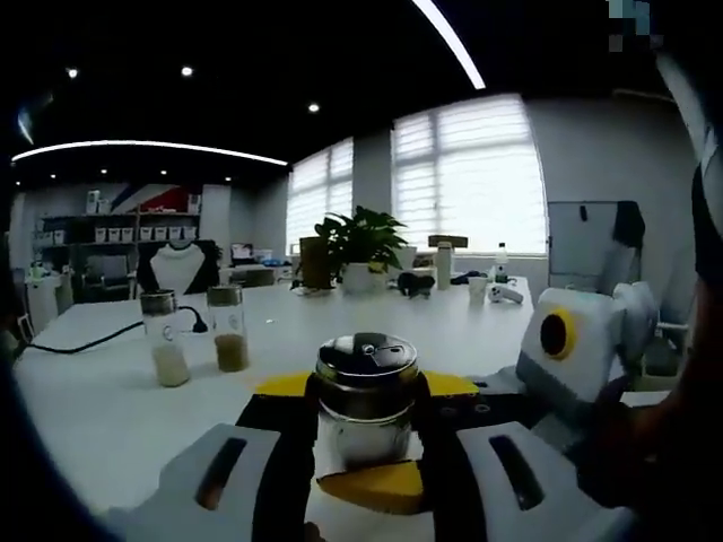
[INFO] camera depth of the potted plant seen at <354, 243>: 0.95 metres
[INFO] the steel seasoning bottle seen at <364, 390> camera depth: 0.08 metres
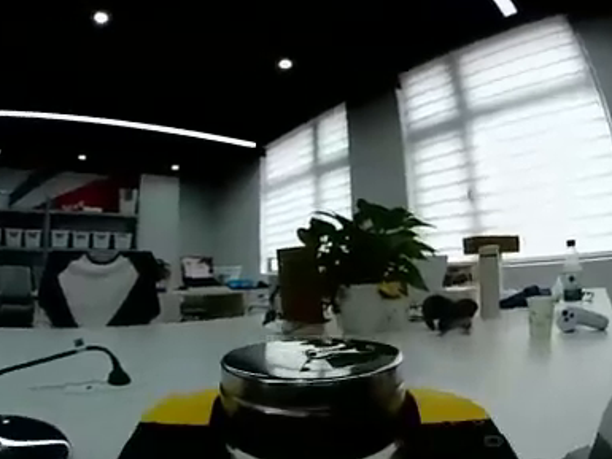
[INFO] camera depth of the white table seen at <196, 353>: 0.64 metres
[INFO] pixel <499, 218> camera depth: 2.08 metres
